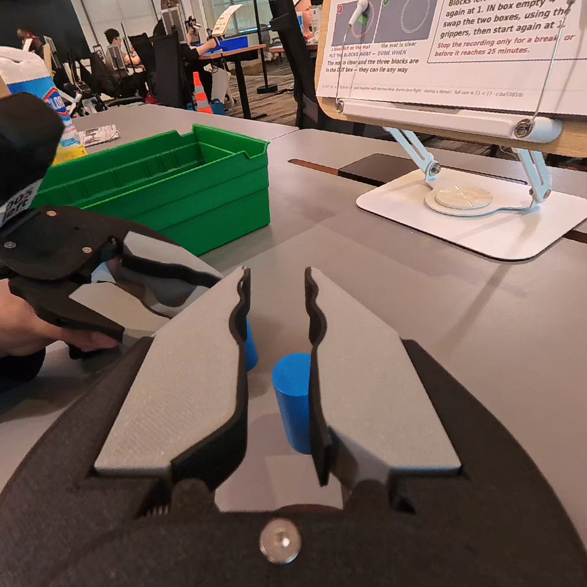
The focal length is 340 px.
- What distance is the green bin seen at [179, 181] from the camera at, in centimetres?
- 35.4 cm
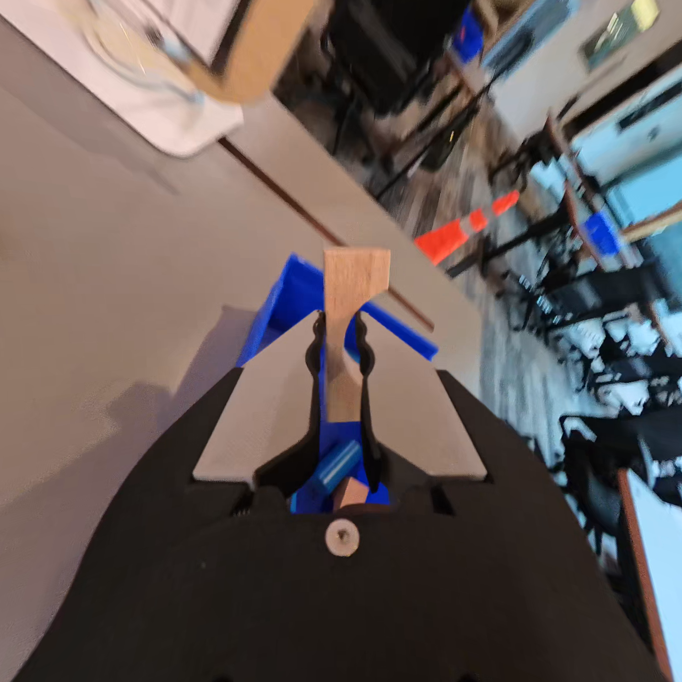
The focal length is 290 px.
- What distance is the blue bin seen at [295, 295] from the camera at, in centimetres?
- 30.4 cm
